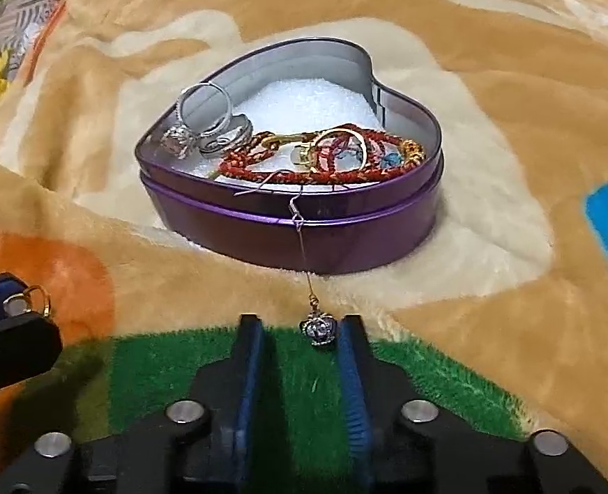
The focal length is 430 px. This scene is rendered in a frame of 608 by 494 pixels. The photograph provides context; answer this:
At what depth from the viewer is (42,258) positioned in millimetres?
146

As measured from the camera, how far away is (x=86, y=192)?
0.172m

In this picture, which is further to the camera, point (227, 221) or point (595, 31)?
point (595, 31)

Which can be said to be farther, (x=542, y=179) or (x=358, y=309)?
(x=542, y=179)

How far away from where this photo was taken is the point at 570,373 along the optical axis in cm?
10.0

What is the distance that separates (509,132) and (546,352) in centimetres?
9.5

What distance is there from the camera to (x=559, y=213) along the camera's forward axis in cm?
13.5

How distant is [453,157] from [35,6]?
3.447 ft

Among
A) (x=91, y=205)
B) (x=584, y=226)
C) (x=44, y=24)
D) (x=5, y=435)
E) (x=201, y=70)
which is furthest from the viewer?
(x=44, y=24)

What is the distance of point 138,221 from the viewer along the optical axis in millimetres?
159

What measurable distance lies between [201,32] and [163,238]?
14.3 cm

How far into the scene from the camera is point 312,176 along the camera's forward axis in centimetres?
13.2

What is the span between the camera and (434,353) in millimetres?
105

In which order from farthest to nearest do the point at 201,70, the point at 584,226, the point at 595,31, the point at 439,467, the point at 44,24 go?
the point at 44,24, the point at 595,31, the point at 201,70, the point at 584,226, the point at 439,467

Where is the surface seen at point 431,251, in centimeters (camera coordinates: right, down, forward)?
(4.1, 0.2, 13.6)

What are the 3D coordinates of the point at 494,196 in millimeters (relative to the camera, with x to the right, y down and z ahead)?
(69, -17, 145)

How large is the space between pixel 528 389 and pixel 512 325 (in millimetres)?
20

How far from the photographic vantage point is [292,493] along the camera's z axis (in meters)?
0.096

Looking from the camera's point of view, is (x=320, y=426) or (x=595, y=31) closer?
(x=320, y=426)

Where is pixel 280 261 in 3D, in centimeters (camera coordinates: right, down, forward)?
(-0.7, 0.5, 13.3)

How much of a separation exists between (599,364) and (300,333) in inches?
3.51

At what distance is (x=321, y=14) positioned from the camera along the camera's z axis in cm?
21.0

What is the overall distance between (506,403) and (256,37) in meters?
0.209
